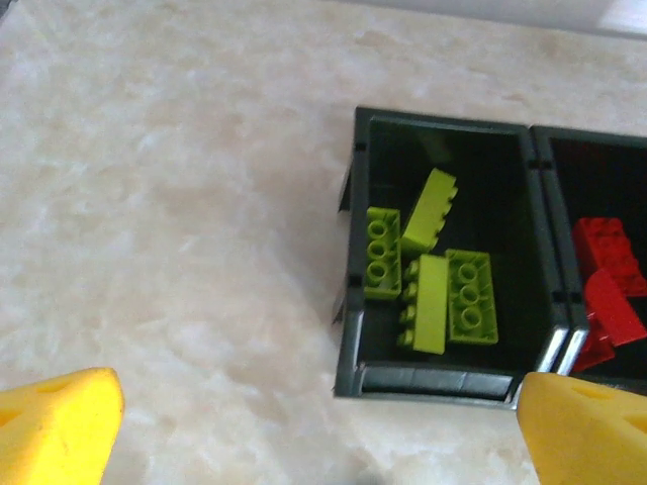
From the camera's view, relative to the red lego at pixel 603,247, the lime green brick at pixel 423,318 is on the left.
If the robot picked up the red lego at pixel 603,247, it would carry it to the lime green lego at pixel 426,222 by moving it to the left in the frame.
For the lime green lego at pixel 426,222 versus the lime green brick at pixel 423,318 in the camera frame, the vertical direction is up.
